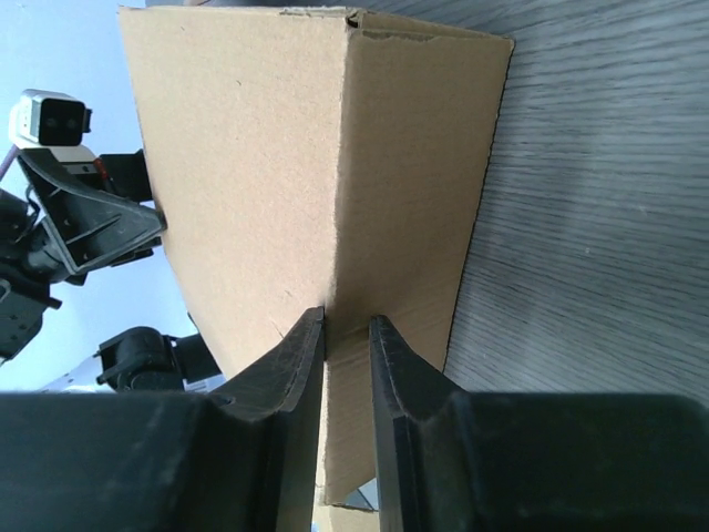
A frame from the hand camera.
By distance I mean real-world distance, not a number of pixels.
Calculate the distance from point (264, 160) to point (563, 44). approx. 99 millimeters
Is the gap between the camera and point (11, 321) smaller than 800 millimeters? True or false? true
Point (563, 44) and point (142, 157): which one is nearer to the camera? point (563, 44)
So how far away from us is point (586, 210) in this picture? approx. 122 millimeters
How long would a straight line from point (142, 157) to point (11, 321) be? approx. 197 millimeters
Is it more than 62 millimeters from the camera to point (348, 188)? True or false? true
Find the distance between point (265, 330) and the camera. approx. 200 millimeters
Checking: how far is point (265, 330) from point (348, 188)? approx. 104 millimeters
